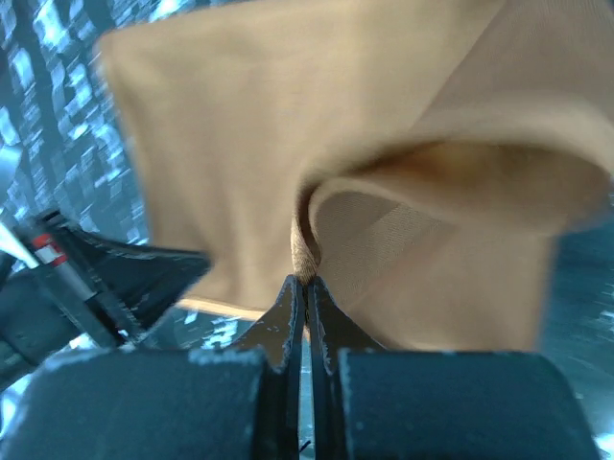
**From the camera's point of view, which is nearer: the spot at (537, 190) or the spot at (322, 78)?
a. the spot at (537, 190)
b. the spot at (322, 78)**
a

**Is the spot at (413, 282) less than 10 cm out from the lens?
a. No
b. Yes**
a

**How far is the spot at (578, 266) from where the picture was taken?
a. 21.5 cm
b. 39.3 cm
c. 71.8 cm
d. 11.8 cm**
a

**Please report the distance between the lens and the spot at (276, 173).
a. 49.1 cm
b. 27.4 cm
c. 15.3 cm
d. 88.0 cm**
b

